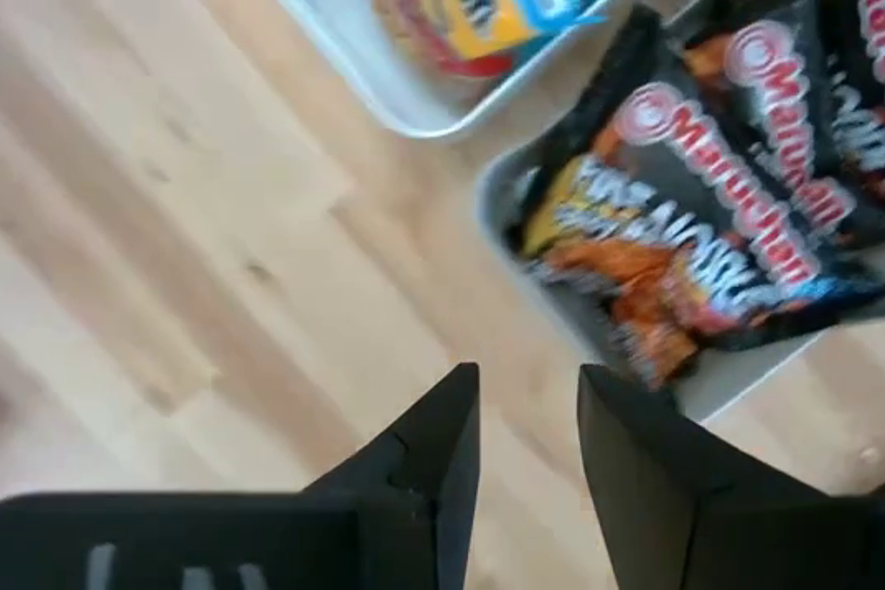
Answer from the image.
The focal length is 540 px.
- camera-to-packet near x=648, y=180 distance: 7.7 inches
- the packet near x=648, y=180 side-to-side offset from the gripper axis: 2.0 inches right
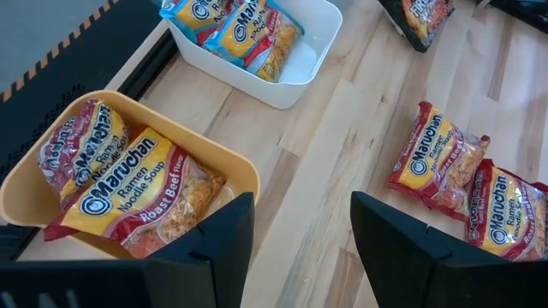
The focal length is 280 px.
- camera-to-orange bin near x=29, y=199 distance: 9.9 inches
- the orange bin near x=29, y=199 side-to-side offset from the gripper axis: 9.3 inches left
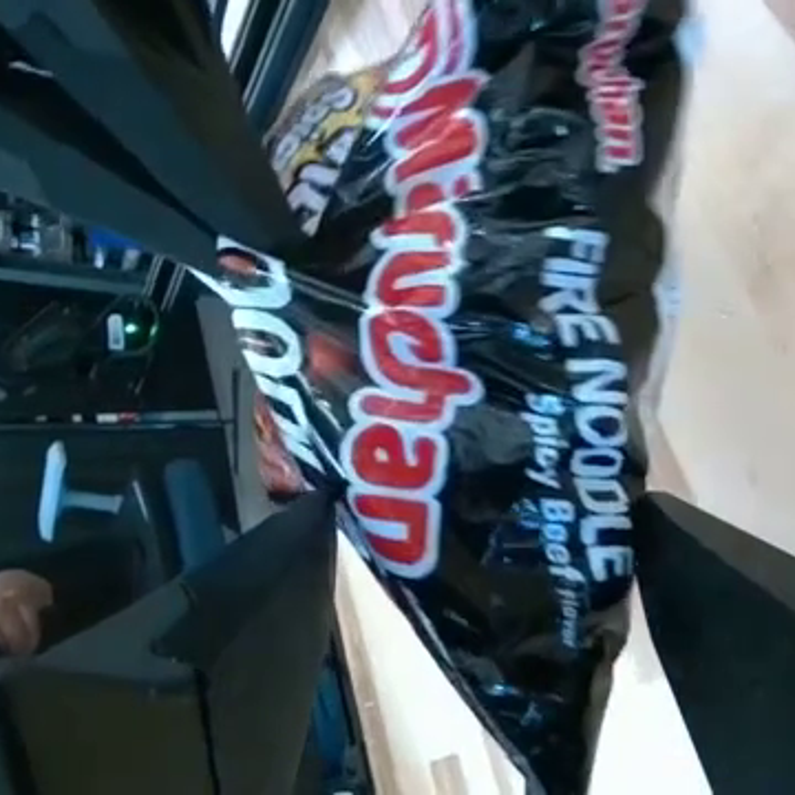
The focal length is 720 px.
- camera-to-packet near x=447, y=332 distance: 3.8 inches
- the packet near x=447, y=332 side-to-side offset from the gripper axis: 0.3 inches left
